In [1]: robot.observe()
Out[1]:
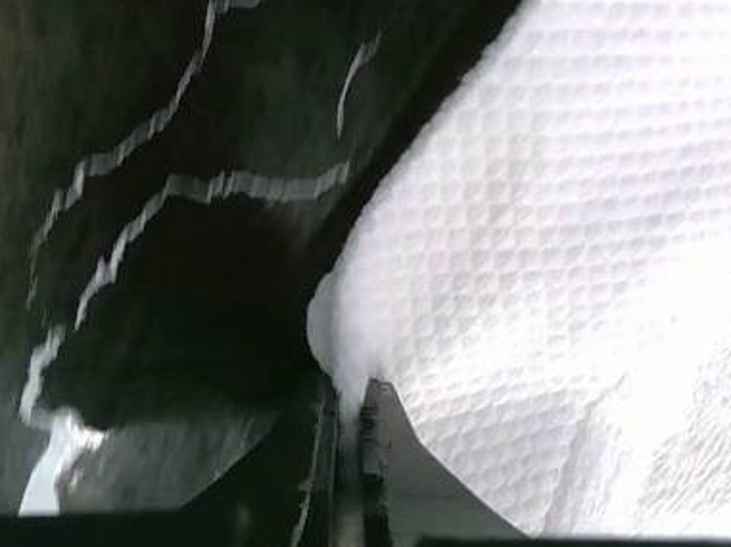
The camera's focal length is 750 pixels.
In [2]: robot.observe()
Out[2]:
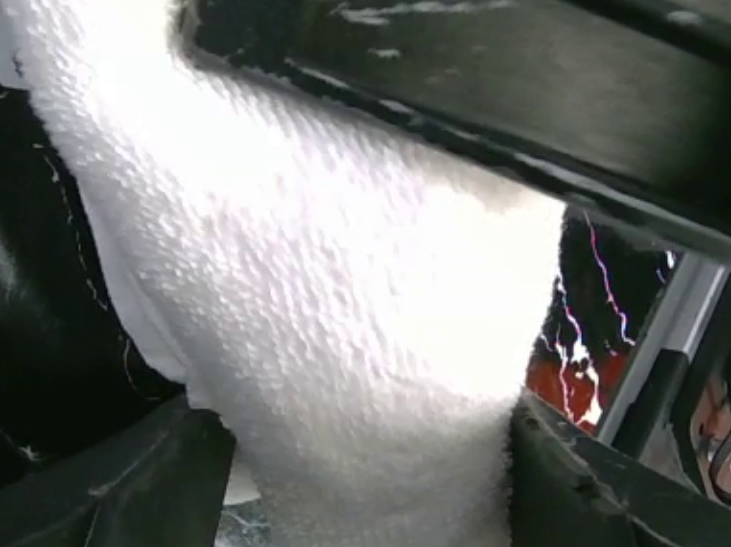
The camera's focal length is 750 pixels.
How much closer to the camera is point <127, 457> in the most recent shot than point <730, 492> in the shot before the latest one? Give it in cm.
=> 8.4
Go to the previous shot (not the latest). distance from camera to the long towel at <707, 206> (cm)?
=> 15.5
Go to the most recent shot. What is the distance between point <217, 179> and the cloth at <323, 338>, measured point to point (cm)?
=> 2.7
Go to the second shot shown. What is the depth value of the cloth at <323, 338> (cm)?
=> 10.9
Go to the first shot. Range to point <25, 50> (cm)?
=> 11.3
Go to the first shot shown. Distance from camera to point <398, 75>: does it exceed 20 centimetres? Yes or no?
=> no
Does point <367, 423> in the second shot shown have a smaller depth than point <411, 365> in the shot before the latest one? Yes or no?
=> yes
